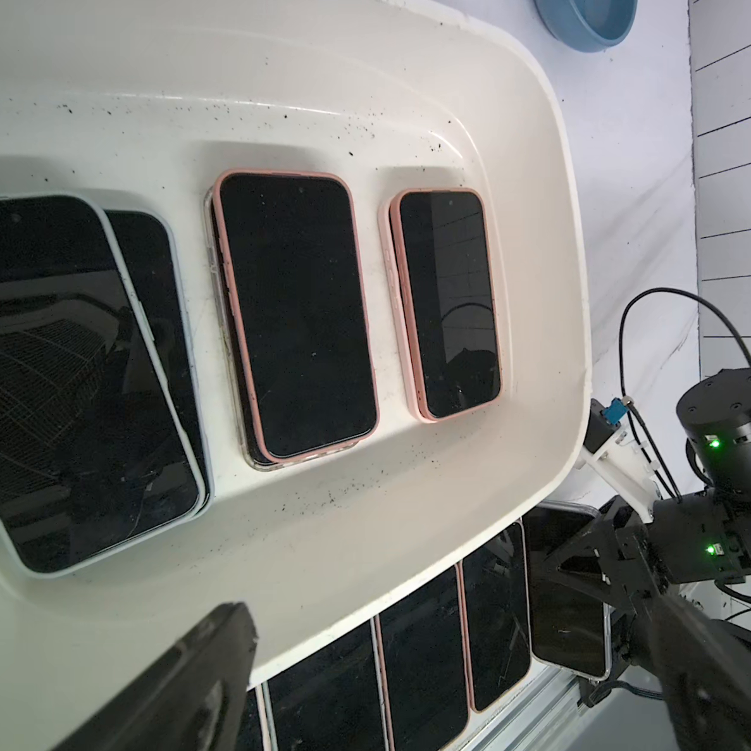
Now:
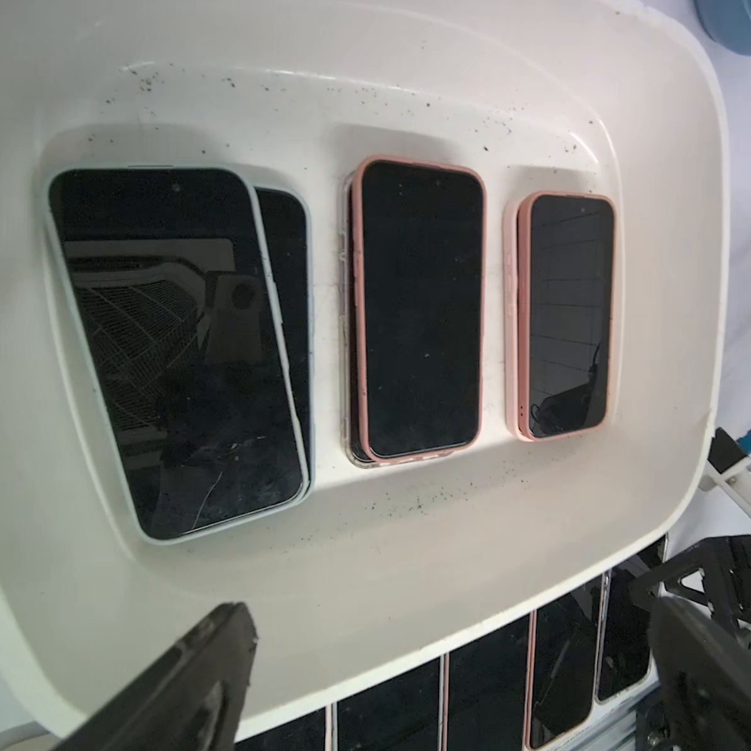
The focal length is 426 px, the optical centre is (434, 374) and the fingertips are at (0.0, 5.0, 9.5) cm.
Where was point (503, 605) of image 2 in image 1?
[410, 573]
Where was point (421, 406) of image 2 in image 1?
[315, 403]
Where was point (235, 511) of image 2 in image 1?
[129, 532]
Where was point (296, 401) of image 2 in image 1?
[181, 414]
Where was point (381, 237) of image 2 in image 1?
[249, 247]
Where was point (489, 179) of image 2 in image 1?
[356, 182]
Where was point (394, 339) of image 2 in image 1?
[277, 343]
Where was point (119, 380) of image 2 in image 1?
out of view
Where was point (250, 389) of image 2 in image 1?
[129, 409]
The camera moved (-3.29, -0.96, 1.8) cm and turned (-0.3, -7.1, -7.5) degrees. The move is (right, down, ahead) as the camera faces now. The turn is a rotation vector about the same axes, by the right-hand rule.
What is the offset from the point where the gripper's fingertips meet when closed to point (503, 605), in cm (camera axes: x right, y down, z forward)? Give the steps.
Match in image 1: (410, 573)
Lens distortion: small
Without the rotation = (410, 573) rotated by (0.3, 7.1, 7.5) degrees = (437, 568)
Disparity in x = 437 - 503 = -66 px
Pixels from centre = 437 - 434 = 3 px
Depth = (focal length · move right - pixels from centre · move ahead) / disparity = (426 · (-3.29) - 3 · 1.8) / (-66) = (-1401.54 - 5.4) / (-66) = -1406.94 / (-66) = 21.3 cm
Right of the camera ≈ 3.4 cm
Down from the camera ≈ 10.7 cm
Offset = (right, down, depth) - fingertips = (3.4, 10.7, 21.3) - (0.0, 5.0, 9.5) = (3.4, 5.7, 11.8) cm
Between the fingers? no
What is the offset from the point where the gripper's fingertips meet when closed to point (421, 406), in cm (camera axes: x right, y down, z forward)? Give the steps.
Match in image 1: (315, 403)
Lens distortion: small
Without the rotation = (315, 403) rotated by (0.3, 7.1, 7.5) degrees = (368, 388)
Disparity in x = 368 - 421 = -53 px
Pixels from centre = 368 - 434 = -66 px
Depth = (focal length · move right - pixels from centre · move ahead) / disparity = (426 · (-3.29) - (-66) · 1.8) / (-53) = (-1401.54 - (-118.8)) / (-53) = -1282.74 / (-53) = 24.2 cm
Right of the camera = (x - centre x) · depth / focal length = (421 - 434) · 24.2 / 426 = -0.7 cm
Down from the camera = (y - centre y) · depth / focal length = (406 - 374) · 24.2 / 426 = 1.8 cm
Offset = (right, down, depth) - fingertips = (-0.7, 1.8, 24.2) - (0.0, 5.0, 9.5) = (-0.7, -3.2, 14.7) cm
Between the fingers? no
